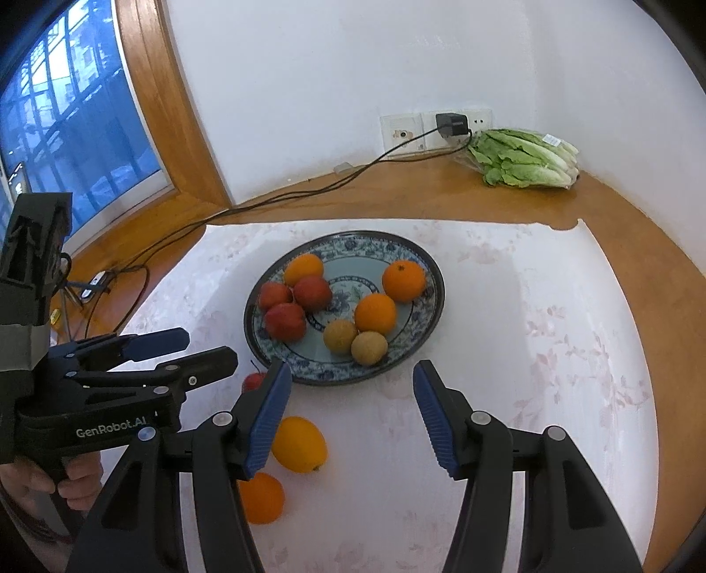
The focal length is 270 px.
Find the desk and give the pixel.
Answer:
[627, 229]

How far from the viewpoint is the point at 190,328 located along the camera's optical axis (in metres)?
0.263

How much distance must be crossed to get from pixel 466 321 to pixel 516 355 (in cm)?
5.1

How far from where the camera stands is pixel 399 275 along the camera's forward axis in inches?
8.33

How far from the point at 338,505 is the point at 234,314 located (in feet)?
0.677

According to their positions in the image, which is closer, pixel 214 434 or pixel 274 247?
pixel 214 434

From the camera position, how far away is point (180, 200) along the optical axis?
44.8cm

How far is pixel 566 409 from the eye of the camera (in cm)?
13.2

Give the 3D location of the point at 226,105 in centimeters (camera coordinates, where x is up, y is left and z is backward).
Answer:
(35.0, 23.1, -36.5)

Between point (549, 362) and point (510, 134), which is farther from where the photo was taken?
point (510, 134)

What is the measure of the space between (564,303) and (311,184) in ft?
1.517

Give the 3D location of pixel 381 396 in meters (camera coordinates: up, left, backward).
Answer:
(-0.070, -0.020, -0.181)

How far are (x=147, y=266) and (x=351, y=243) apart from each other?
429mm

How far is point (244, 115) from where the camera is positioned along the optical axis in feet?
1.282

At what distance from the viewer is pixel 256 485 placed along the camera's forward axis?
124 mm

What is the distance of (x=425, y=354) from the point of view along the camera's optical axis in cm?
19.6

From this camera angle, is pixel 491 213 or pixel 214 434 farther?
pixel 491 213

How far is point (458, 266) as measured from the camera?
0.252 metres
